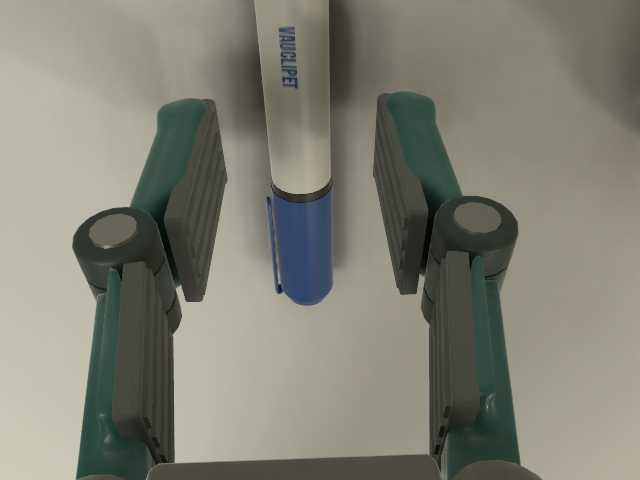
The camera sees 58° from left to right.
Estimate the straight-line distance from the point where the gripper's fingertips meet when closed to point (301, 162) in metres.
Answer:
0.017

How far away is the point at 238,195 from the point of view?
0.181 metres

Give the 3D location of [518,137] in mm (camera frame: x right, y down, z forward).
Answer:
(58, -30, 169)

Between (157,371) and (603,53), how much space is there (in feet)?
0.448

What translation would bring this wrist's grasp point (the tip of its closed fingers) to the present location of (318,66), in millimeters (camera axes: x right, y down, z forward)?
(5, -25, 0)

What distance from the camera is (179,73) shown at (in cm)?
15.2

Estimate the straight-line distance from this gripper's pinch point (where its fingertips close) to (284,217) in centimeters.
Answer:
3.3

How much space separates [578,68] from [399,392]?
0.163m

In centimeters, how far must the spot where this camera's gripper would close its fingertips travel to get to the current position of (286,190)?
2.5

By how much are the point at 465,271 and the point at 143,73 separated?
4.05 inches

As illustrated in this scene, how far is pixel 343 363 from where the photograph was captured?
0.809 ft

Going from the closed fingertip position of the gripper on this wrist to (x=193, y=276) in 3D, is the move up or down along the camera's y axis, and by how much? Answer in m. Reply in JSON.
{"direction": "down", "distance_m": 0.024}

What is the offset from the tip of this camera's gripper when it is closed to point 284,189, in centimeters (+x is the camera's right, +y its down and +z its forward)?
(-0.5, 0.2, 2.4)

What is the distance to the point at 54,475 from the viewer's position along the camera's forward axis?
31.2 cm

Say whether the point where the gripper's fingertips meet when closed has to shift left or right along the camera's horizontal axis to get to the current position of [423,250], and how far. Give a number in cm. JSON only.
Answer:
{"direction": "right", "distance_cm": 2.7}

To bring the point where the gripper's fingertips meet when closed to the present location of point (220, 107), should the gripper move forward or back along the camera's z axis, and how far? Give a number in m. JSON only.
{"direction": "forward", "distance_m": 0.024}

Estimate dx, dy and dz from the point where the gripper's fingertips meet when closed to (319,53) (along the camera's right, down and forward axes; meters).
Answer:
(0.005, -0.027, -0.002)

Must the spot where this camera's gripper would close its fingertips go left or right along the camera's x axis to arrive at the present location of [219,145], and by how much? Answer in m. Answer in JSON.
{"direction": "left", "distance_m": 0.020}

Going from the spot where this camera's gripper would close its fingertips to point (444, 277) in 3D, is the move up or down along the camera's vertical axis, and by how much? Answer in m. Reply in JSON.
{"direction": "down", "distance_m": 0.022}

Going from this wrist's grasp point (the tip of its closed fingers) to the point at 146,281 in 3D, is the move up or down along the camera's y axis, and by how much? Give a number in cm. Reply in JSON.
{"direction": "down", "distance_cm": 2.3}
